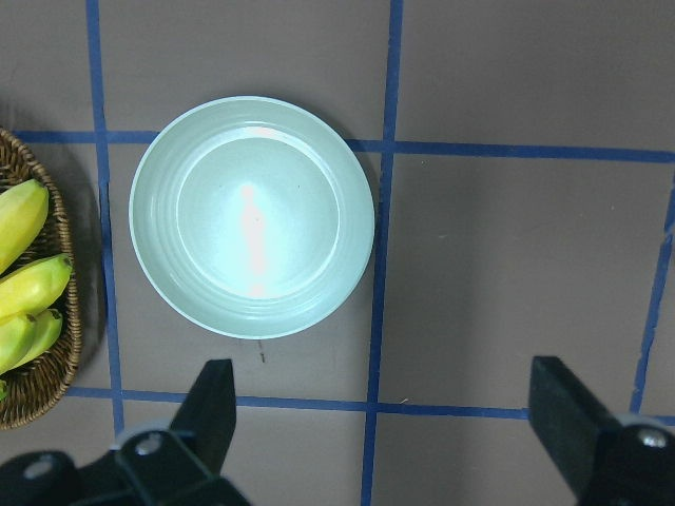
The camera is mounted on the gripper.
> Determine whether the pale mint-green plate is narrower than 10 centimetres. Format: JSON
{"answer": false}
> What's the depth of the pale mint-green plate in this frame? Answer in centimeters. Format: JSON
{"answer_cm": 41.5}
